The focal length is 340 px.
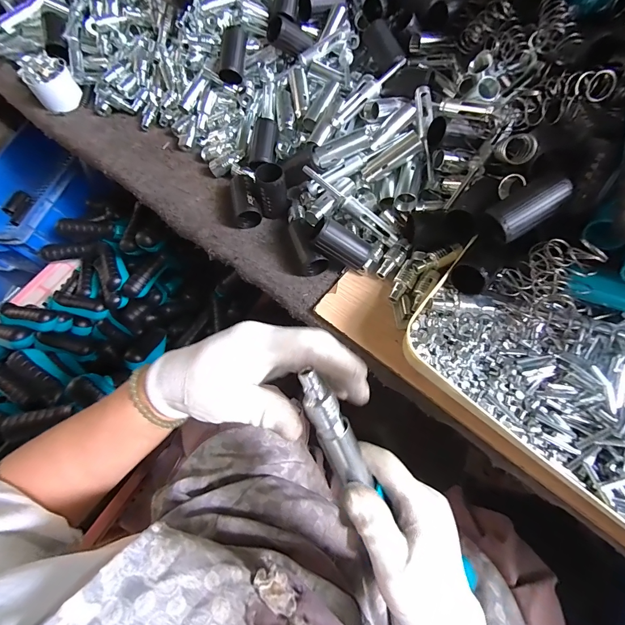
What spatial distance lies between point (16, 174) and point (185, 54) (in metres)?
0.750

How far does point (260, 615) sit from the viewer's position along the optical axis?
0.746 ft

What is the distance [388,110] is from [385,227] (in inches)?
6.07

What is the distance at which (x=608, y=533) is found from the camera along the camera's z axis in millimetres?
290

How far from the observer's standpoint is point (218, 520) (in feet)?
1.257

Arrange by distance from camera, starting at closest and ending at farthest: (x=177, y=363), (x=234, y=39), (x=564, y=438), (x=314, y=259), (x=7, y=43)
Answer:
(x=177, y=363)
(x=564, y=438)
(x=314, y=259)
(x=234, y=39)
(x=7, y=43)

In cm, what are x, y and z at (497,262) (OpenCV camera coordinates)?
(16.9, -4.7, 31.5)

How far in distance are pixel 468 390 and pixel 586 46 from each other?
1.159ft

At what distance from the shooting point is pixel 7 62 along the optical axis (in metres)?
0.578

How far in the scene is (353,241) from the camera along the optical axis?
353 mm

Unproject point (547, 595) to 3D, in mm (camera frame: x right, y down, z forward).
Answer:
(254, 305, 396)

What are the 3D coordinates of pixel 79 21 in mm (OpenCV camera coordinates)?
(-382, -478, 520)

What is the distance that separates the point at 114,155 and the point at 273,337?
17.42 inches

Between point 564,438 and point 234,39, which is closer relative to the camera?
point 564,438

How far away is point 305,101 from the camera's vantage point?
0.444 m

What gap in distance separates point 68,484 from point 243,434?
213 mm

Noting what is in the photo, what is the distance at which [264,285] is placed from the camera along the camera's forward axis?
1.300 ft

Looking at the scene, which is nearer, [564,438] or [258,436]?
[564,438]

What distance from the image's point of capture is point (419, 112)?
1.287 feet

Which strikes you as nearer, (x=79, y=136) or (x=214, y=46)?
(x=214, y=46)

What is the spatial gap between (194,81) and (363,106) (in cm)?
25.0

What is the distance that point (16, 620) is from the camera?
16.9 cm

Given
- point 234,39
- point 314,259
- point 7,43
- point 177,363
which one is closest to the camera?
point 177,363
